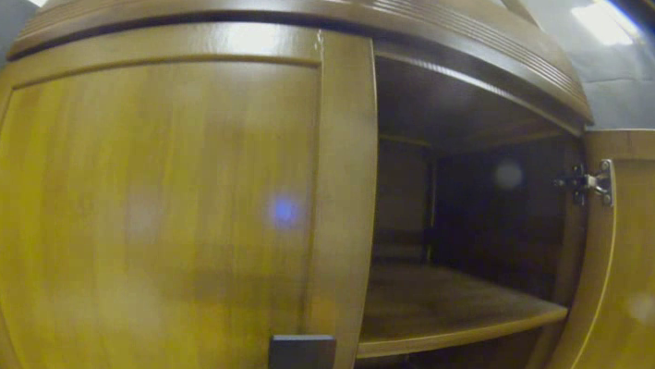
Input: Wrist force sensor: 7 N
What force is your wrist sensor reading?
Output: My wrist force sensor is reading 7 N.
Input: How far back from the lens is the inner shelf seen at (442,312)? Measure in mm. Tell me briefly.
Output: The inner shelf seen at (442,312) lies at roughly 233 mm from the camera.
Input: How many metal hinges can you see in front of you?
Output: One
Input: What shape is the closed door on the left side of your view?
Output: Roughly rectangular
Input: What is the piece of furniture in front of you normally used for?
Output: It is normally used for storing things.
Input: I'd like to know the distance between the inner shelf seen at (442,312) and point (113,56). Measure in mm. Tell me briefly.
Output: Measured point to point, the inner shelf seen at (442,312) and point (113,56) are 338 mm apart.
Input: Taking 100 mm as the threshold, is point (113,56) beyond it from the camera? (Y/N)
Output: Y
